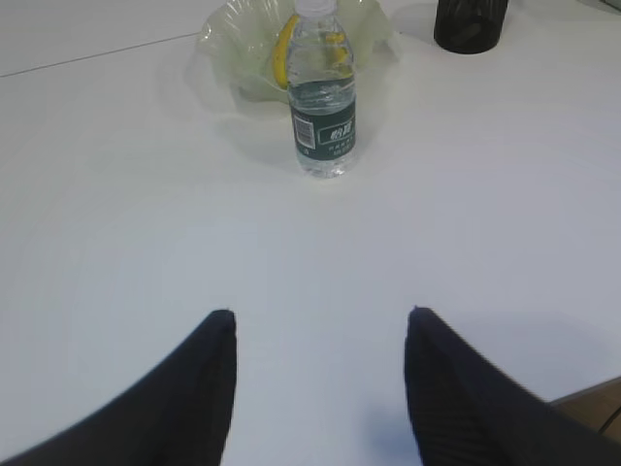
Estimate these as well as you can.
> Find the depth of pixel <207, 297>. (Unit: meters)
About 0.393 meters from the camera.
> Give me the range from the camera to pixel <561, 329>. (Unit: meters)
It's roughly 0.352 meters from the lens.
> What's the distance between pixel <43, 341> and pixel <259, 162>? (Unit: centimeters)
24.6 centimeters or so.
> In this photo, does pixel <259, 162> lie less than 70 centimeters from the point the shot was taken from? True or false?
true
